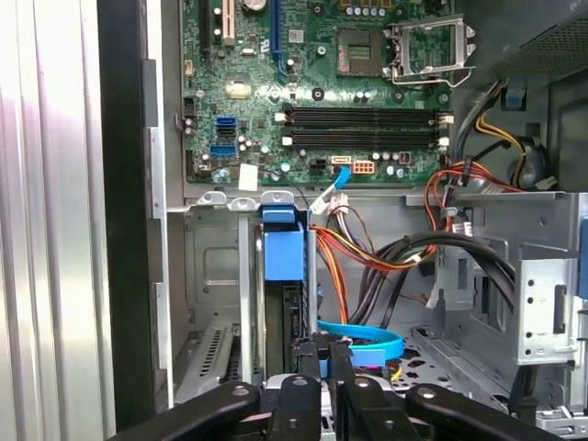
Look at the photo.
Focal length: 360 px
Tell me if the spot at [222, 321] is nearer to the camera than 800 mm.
Yes.
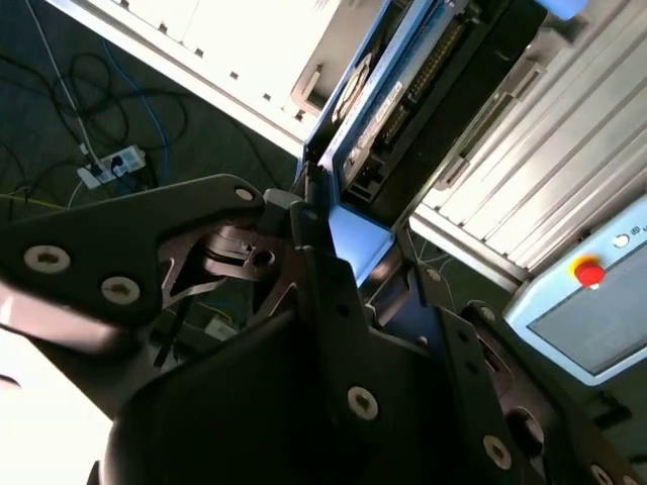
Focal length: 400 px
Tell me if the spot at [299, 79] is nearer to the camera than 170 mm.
No.
